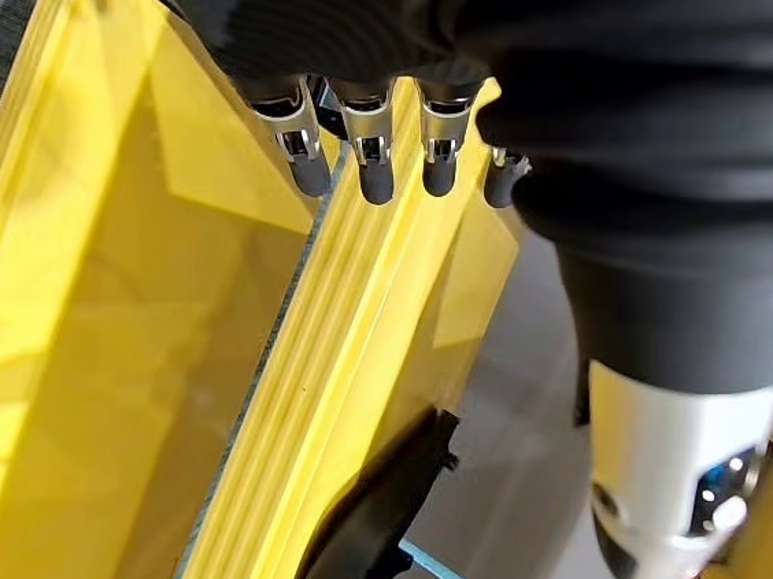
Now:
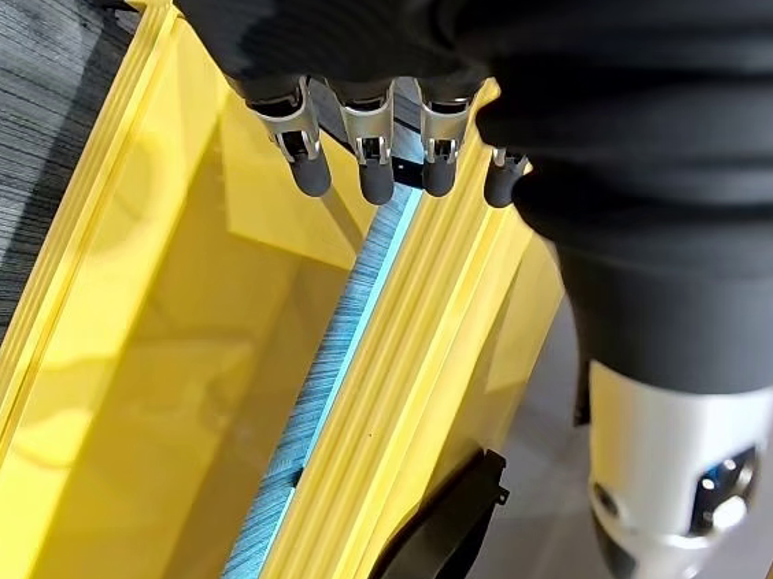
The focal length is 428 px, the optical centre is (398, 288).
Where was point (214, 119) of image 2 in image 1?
[143, 70]
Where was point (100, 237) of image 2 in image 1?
[24, 200]
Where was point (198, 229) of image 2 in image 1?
[134, 190]
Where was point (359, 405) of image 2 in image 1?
[293, 363]
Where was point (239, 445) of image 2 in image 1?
[198, 412]
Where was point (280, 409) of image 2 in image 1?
[239, 376]
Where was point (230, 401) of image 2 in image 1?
[185, 369]
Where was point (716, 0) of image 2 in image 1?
on the gripper
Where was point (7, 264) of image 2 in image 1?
out of view
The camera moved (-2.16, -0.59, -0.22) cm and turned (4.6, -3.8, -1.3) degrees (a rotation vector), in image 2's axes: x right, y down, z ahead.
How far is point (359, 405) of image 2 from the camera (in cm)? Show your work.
Same point in image 1: (293, 363)
Lens distortion: small
With the camera's turn undone = (293, 363) rotated by (-4.6, 3.8, 1.3) degrees = (319, 396)
Parallax in x = 319 - 359 = -40 px
Pixels from centre = 319 - 398 = -79 px
Depth = (focal length · move right - pixels from centre · move ahead) / parallax = (428 · (-2.16) - (-79) · (-0.22)) / (-40) = (-924.48 - 17.38) / (-40) = -941.86 / (-40) = 23.5 cm
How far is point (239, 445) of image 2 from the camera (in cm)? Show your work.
Same point in image 1: (198, 412)
Lens distortion: small
With the camera's turn undone = (198, 412) rotated by (-4.6, 3.8, 1.3) degrees = (224, 442)
Parallax in x = 224 - 239 = -15 px
Pixels from centre = 224 - 398 = -174 px
Depth = (focal length · move right - pixels from centre · move ahead) / parallax = (428 · (-2.16) - (-174) · (-0.22)) / (-15) = (-924.48 - 38.28) / (-15) = -962.76 / (-15) = 64.2 cm
